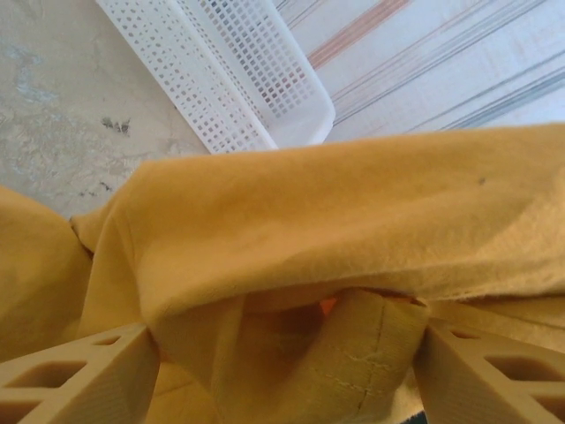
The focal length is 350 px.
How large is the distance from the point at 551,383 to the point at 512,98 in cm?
58.2

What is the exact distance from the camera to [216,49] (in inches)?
21.78

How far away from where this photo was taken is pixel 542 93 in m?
0.497

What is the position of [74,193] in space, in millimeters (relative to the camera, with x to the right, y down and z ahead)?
(-175, -14, 292)

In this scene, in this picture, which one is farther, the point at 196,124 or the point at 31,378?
the point at 196,124

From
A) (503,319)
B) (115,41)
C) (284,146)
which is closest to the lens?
(503,319)

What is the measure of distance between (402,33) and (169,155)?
42.6 cm

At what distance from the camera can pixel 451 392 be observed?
73 millimetres

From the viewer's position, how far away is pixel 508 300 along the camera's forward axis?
8.8 cm

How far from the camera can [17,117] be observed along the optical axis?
0.278m

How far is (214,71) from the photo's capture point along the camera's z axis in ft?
1.146

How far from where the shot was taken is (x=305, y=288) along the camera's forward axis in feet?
0.276

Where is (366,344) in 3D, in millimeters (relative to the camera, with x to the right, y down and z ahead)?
(20, 30, 77)

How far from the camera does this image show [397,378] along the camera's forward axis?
7.9cm

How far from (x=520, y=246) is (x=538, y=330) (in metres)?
0.029

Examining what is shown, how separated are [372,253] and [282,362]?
4.3 centimetres

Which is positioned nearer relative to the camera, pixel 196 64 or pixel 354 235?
pixel 354 235

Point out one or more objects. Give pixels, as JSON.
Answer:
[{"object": "basket", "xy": [239, 79]}, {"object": "t-shirt", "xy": [353, 222]}]
